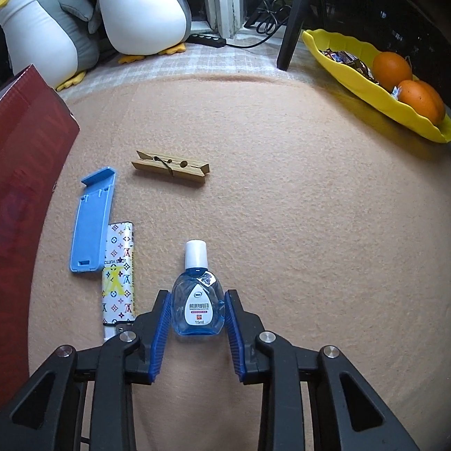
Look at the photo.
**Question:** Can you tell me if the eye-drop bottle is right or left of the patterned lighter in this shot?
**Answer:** Right

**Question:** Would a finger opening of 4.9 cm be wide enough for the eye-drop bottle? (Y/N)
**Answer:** Y

